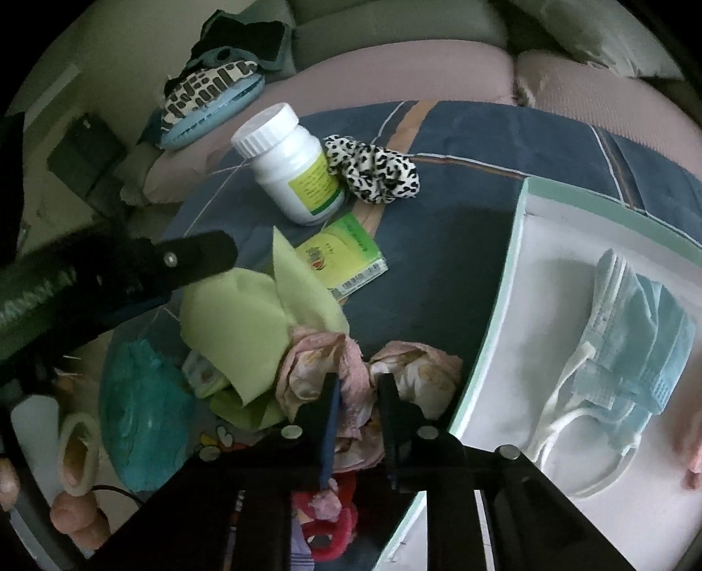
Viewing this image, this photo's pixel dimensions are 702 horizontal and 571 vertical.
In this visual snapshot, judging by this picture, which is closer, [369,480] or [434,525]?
[434,525]

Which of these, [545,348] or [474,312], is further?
[474,312]

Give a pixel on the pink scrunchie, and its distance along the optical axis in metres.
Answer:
(357, 382), 0.112 metres

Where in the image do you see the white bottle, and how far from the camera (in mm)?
(291, 169), 169 mm

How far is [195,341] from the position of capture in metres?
0.105

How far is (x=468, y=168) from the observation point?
0.575 feet

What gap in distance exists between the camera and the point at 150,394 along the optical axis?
0.328ft

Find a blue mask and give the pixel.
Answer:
(636, 334)

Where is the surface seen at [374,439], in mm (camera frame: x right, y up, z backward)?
(8, -56, -107)

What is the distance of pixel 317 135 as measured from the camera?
11.40 inches

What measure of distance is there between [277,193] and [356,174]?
64 millimetres

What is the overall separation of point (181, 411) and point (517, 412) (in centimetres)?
16.8

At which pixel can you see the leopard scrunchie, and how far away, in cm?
[377, 174], 15.4 cm

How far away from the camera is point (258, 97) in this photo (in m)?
0.677

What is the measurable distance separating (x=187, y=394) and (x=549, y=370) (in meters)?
0.189

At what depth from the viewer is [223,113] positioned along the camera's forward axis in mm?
620

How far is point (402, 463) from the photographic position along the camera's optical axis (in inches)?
2.64

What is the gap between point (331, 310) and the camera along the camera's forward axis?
136 millimetres

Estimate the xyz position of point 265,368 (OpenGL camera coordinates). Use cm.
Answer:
(-4.3, -2.8, -12.2)

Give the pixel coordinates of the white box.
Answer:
(504, 316)

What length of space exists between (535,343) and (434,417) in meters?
0.065

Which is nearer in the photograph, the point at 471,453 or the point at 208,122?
the point at 471,453
